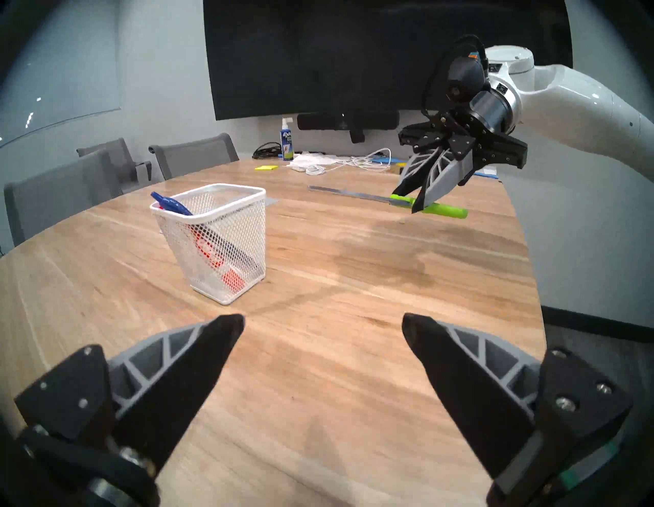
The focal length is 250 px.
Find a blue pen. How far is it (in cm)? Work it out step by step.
Location: (171, 205)
Opposite edges: (155, 199), (190, 211)
Size in pixels = sqrt((190 - 155)**2 + (211 - 199)**2) = 37 px
Physical size ~ 3.4 cm
Depth = focal length * physical size / size in pixels = 250 * 3.4 / 37 = 23.0 cm
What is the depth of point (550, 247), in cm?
98.6
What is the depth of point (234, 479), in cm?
12.7
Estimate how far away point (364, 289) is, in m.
0.287
